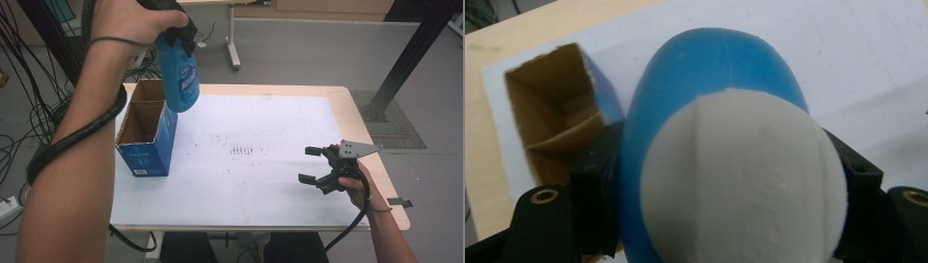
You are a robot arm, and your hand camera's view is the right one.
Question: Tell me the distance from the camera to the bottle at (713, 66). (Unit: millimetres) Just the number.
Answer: 78

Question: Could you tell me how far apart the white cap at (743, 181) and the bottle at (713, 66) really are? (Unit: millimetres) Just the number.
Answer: 34

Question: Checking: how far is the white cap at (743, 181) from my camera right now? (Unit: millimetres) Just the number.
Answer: 60

